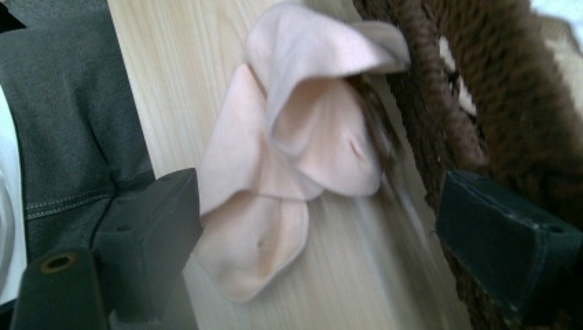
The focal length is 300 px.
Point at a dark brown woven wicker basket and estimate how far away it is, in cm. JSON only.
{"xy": [517, 145], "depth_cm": 8.2}
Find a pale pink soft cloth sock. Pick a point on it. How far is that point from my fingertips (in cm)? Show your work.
Where the fingertips would meet: pixel (314, 187), depth ≈ 11.2 cm
Pale pink soft cloth sock: pixel (290, 147), depth ≈ 15.3 cm
Ahead = object depth − fingertip depth = 15.3 − 11.2 = 4.1 cm
Right of the fingertips ≈ -0.9 cm
Down from the fingertips ≈ -1.7 cm
Total distance = √(ahead² + right² + down²) = √(4.1² + (-0.9)² + (-1.7)²) = 4.5 cm
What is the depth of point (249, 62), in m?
0.182
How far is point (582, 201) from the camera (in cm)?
6.5
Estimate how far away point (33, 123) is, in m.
0.264
